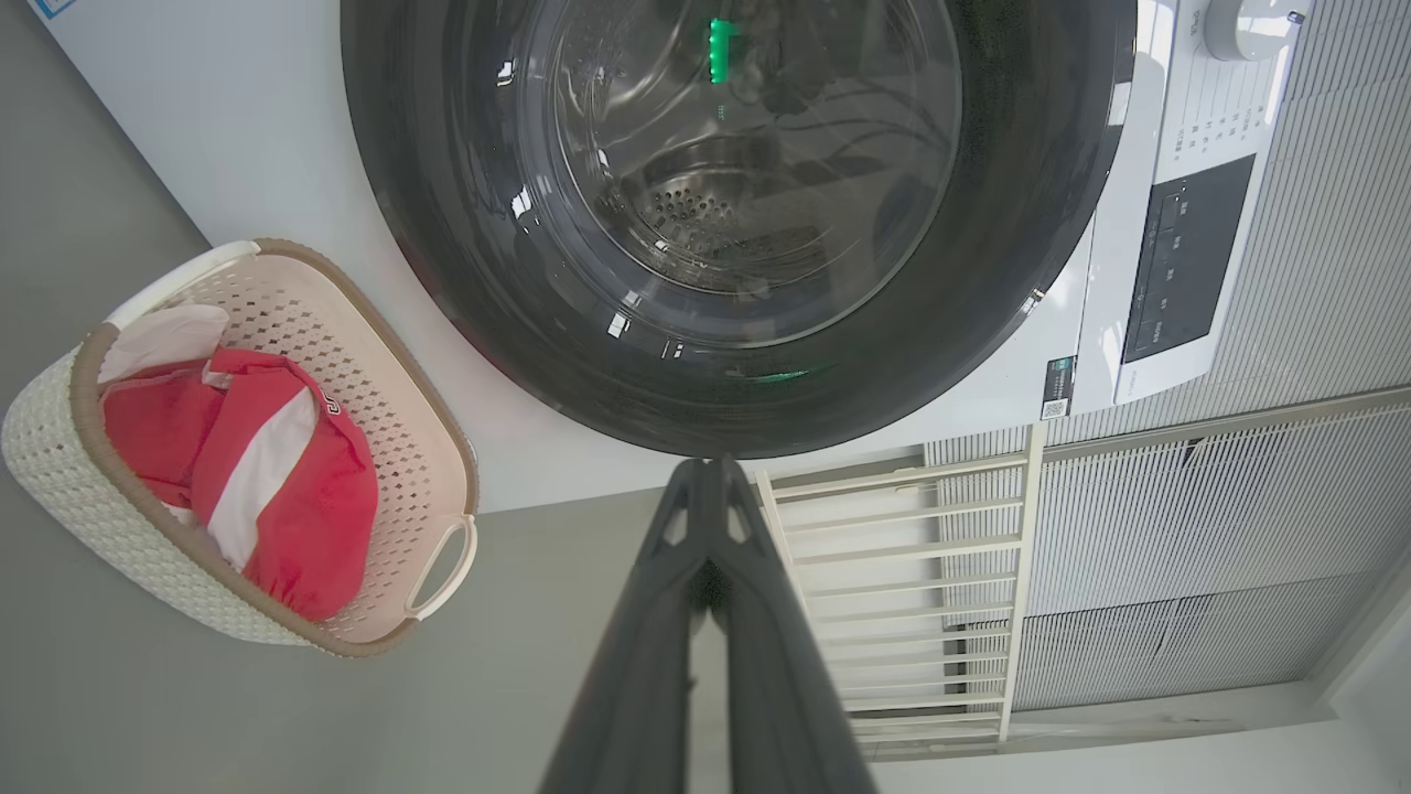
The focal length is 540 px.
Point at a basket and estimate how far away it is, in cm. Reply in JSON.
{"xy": [305, 318], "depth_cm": 43.7}
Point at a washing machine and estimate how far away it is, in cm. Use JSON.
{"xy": [800, 235], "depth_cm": 42.2}
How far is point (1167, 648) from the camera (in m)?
1.997
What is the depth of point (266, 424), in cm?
36.8
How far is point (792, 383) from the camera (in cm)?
44.3
